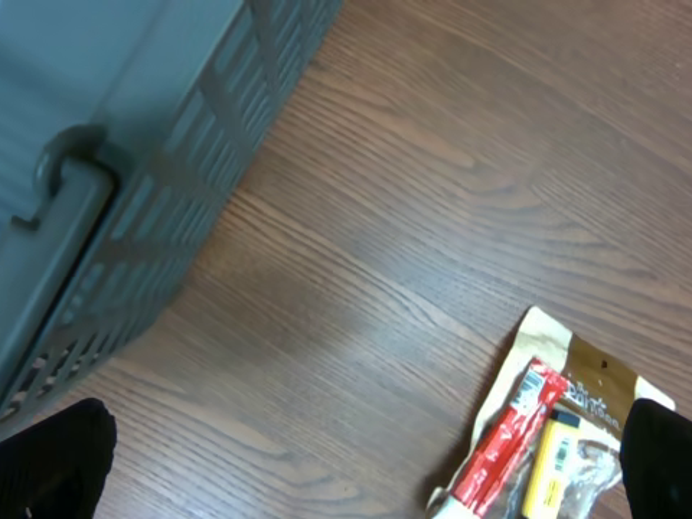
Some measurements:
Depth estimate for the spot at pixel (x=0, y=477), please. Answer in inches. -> It's 2.6 in away.
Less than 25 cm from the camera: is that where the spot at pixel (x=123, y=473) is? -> No
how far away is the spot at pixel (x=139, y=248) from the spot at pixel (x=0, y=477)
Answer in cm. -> Approximately 14.4 cm.
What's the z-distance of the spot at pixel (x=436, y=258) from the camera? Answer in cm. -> 38.7 cm.
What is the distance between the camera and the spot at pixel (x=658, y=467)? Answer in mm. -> Approximately 83 mm.
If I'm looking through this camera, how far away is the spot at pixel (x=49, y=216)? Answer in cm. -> Its depth is about 11.3 cm.
